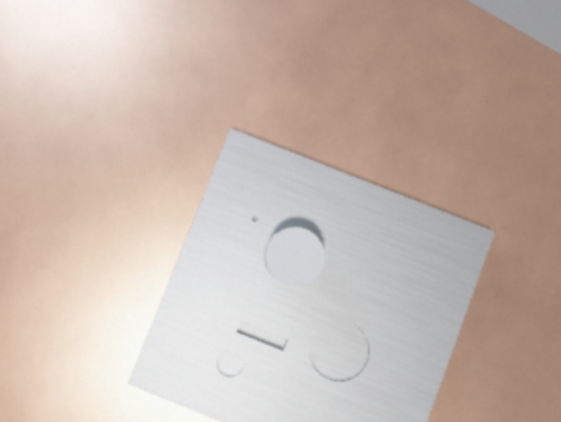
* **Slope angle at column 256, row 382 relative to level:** 0°
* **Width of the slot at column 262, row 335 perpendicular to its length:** 0.009 m
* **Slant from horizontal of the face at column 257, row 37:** 0°
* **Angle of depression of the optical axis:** 85°
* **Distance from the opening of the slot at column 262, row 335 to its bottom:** 0.008 m
